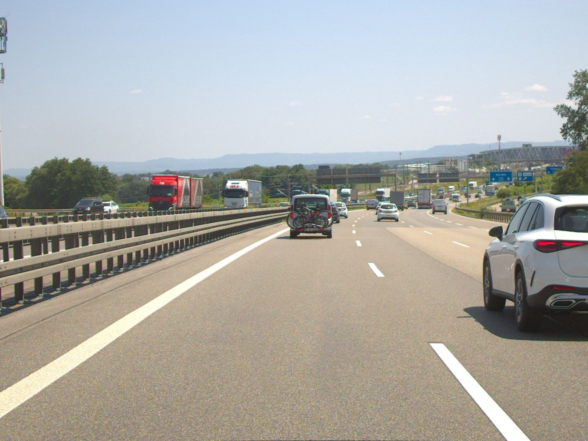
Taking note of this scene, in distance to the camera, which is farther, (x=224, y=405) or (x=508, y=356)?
(x=508, y=356)

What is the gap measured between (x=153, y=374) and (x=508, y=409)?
3433 millimetres

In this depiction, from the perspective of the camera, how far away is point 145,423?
28.4 feet

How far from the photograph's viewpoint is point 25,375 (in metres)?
11.2

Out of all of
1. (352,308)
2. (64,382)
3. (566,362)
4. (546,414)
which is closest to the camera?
(546,414)

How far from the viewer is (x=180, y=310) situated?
17.6 meters

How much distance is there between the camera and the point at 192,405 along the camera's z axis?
31.2 feet

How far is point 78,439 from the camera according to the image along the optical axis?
26.8ft

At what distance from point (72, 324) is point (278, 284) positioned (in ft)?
25.7

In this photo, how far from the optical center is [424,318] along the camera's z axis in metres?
16.7

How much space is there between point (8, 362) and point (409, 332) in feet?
16.4

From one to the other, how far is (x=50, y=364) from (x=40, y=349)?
1.14m

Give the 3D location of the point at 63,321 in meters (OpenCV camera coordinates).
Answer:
(-2.92, 1.28, 16.03)

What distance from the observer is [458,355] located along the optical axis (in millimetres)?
12701

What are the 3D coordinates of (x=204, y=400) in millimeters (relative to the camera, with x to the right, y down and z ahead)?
(-685, 1376, 9711)

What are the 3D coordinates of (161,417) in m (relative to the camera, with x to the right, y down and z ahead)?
(-0.95, 1.40, 9.05)

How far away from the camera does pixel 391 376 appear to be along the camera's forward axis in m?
11.2

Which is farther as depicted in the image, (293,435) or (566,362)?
(566,362)

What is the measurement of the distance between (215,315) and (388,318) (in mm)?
2402

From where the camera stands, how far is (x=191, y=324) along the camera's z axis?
15.8 metres

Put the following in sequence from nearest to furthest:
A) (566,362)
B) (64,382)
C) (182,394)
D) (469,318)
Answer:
(182,394)
(64,382)
(566,362)
(469,318)

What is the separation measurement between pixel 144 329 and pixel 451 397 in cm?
603

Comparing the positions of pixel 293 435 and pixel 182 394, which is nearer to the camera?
pixel 293 435
